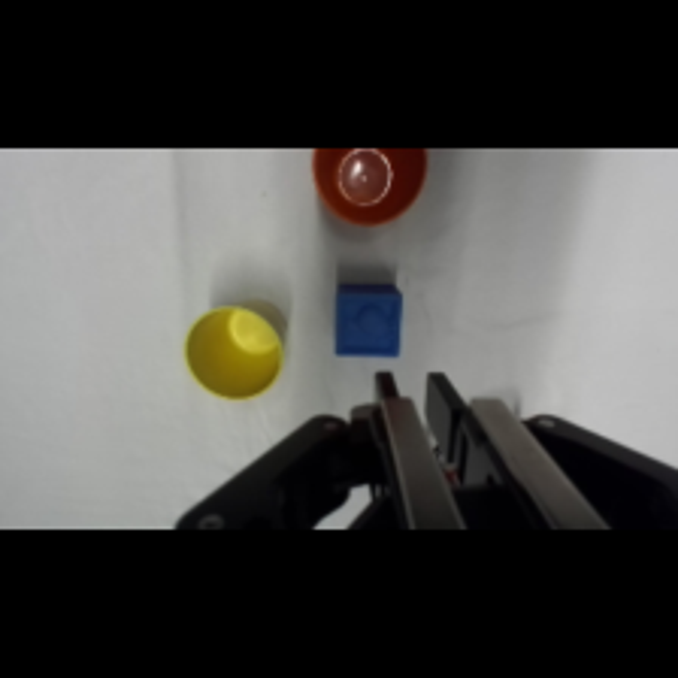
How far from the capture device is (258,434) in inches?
16.12

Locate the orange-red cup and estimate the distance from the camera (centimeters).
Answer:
[367, 183], 32.9 centimeters

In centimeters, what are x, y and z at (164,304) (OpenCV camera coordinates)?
(-17.6, -4.0, 36.7)

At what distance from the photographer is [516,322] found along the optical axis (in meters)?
0.372

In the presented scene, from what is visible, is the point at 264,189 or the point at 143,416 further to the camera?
the point at 143,416

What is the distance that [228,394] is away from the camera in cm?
31.1

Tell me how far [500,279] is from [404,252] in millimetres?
100

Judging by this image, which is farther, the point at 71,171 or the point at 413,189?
the point at 71,171

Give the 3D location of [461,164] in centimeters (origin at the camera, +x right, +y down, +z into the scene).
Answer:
(10.9, -16.2, 33.0)

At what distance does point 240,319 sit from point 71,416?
22.7 cm

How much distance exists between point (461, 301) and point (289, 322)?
0.572 feet

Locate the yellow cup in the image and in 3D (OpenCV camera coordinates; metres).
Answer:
(234, 352), at (-0.105, 0.009, 0.365)

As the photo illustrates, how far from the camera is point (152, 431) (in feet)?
1.341

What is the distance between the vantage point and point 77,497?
17.12 inches

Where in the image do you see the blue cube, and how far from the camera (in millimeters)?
[370,319], 322 millimeters

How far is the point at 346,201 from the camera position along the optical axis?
0.331 meters

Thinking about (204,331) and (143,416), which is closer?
(204,331)

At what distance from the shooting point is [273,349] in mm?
374

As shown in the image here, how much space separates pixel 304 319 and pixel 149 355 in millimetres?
167

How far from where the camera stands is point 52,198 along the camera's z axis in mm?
339
